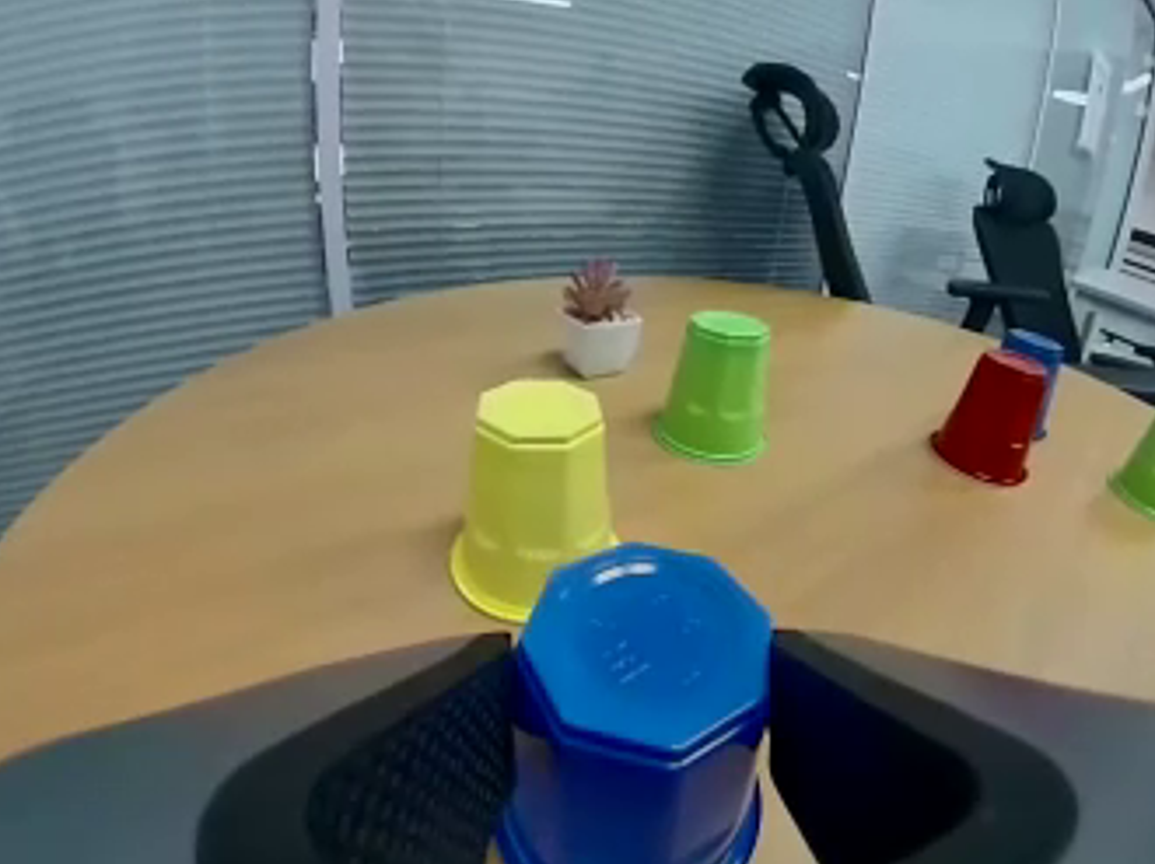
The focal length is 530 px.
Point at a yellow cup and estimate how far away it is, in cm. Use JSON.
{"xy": [540, 508], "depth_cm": 18.2}
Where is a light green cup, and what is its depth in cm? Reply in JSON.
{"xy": [719, 404], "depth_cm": 30.5}
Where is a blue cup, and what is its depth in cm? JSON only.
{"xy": [638, 715], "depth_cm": 7.8}
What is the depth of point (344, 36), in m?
0.60
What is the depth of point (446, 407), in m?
0.34
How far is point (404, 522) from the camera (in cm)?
24.0
